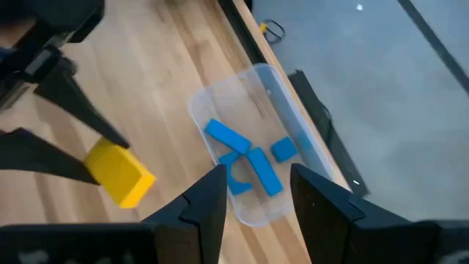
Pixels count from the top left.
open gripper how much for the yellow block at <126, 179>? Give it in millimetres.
From the image, the width of the yellow block at <126, 179> is estimated at 31 millimeters.
